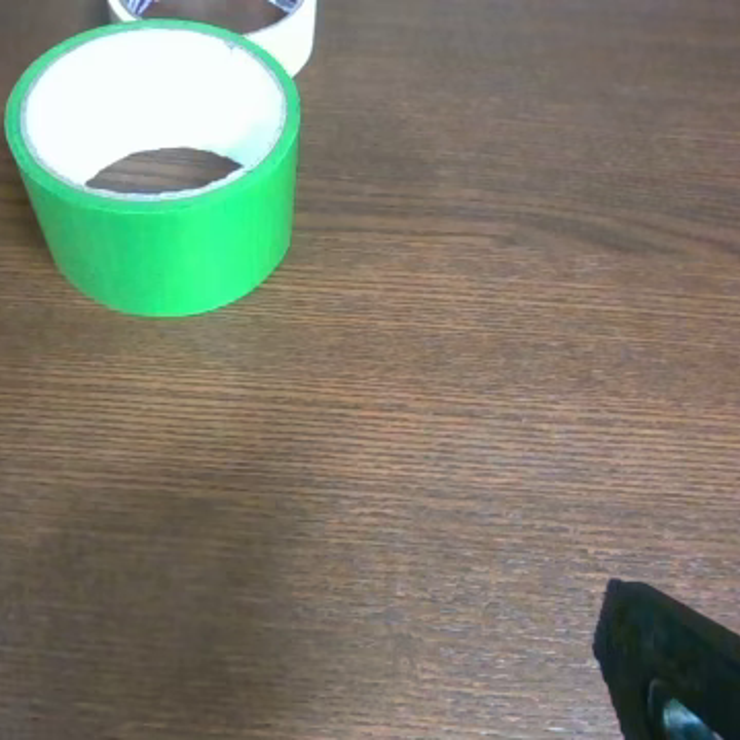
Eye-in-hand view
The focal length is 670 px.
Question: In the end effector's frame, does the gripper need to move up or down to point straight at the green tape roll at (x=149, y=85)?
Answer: Up.

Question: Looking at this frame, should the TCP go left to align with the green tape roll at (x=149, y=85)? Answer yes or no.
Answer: Yes.

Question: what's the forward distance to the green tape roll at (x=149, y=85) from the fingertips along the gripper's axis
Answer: 187 mm.

